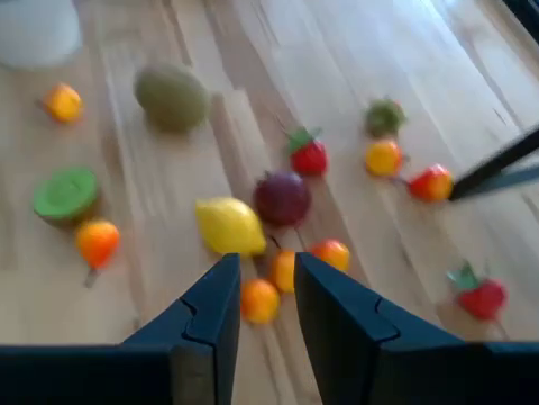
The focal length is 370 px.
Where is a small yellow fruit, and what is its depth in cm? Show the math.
Pixel: (63, 100)
Edges: (52, 117), (77, 92)
Size in the image = sqrt((77 - 52)^2 + (117 - 92)^2) = 35 px
Actual size ≈ 3.1 cm
Depth = focal length * actual size / size in the image = 370 * 3.1 / 35 = 32.8 cm
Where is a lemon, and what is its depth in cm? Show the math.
Pixel: (229, 225)
Edges: (199, 226), (261, 226)
Size in the image = 261 - 199 = 62 px
Actual size ≈ 4.8 cm
Depth = focal length * actual size / size in the image = 370 * 4.8 / 62 = 28.6 cm
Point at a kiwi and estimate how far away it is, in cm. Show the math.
Pixel: (172, 96)
Edges: (152, 65), (192, 128)
Size in the image = sqrt((192 - 152)^2 + (128 - 65)^2) = 75 px
Actual size ≈ 6.3 cm
Depth = focal length * actual size / size in the image = 370 * 6.3 / 75 = 31.1 cm
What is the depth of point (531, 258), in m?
0.316
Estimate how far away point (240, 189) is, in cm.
32.6
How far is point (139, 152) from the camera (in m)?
0.335
